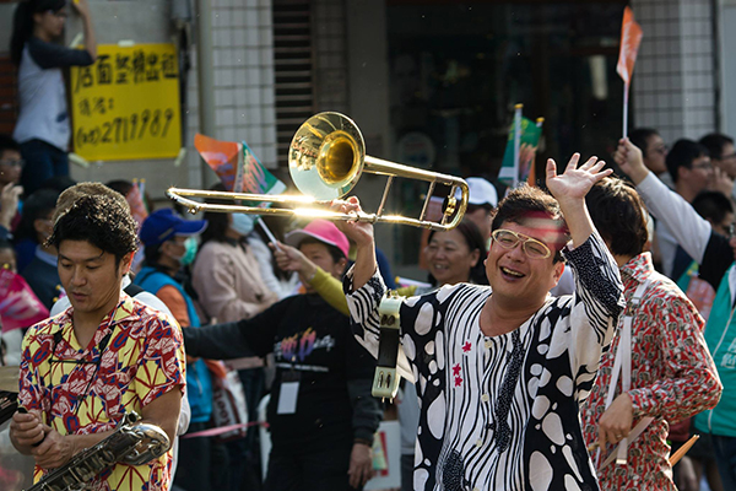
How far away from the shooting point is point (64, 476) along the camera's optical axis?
662cm

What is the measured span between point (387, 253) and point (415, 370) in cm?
1357

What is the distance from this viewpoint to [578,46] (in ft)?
73.5

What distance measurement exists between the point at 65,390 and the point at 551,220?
1.70m

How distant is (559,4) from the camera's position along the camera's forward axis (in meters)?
22.2

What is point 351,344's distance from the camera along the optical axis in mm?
10492

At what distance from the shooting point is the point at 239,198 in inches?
270

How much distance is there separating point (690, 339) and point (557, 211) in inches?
51.7

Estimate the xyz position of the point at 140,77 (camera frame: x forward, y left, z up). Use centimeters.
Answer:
(1775, 193, 142)

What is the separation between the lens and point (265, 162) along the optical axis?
719 inches

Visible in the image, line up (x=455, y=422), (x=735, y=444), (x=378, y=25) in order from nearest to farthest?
(x=455, y=422), (x=735, y=444), (x=378, y=25)

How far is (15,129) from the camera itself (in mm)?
16703

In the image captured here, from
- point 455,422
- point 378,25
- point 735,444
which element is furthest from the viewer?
point 378,25

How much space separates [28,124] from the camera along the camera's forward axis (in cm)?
1658

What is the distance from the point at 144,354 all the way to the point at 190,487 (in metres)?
5.41

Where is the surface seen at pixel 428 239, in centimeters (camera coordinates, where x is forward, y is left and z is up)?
(1134, -33, 3)

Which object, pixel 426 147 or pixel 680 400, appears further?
pixel 426 147

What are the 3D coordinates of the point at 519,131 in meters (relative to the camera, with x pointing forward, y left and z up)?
(12.56, -0.91, 0.68)

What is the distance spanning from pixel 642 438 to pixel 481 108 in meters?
14.5

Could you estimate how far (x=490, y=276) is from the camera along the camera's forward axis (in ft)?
21.9

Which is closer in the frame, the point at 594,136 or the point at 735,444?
the point at 735,444

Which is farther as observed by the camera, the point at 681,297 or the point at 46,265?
the point at 46,265

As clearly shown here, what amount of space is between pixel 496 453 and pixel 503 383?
0.74ft
